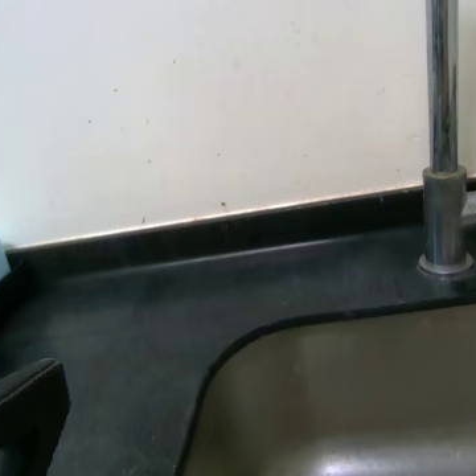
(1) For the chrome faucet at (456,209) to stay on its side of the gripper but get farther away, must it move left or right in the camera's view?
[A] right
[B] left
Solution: A
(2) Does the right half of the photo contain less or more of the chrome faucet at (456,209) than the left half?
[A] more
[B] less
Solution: A
